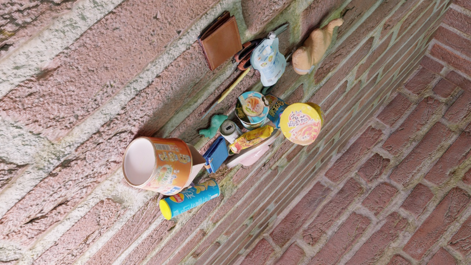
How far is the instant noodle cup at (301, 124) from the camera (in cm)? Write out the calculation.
Edge pixels: (279, 123), (322, 123)
Actual span ≈ 14.6 cm
Span in the image = 322 - 279 = 43 px
Focal length ≈ 340 px
Depth = focal length · actual span / span in the image = 340 · 14.6 / 43 = 115.4 cm
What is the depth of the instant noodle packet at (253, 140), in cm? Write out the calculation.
Edge pixels: (229, 150), (273, 127)
Actual span ≈ 16.3 cm
Span in the image = √((273 - 229)² + (150 - 127)²) = 50 px
Depth = focal length · actual span / span in the image = 340 · 16.3 / 50 = 110.8 cm
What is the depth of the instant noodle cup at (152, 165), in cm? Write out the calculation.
Edge pixels: (122, 165), (191, 165)
Actual span ≈ 17.3 cm
Span in the image = 191 - 122 = 69 px
Depth = focal length · actual span / span in the image = 340 · 17.3 / 69 = 85.2 cm
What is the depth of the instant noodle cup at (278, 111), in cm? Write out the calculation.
Edge pixels: (277, 96), (277, 128)
Actual span ≈ 11.1 cm
Span in the image = 128 - 96 = 32 px
Depth = focal length · actual span / span in the image = 340 · 11.1 / 32 = 117.9 cm
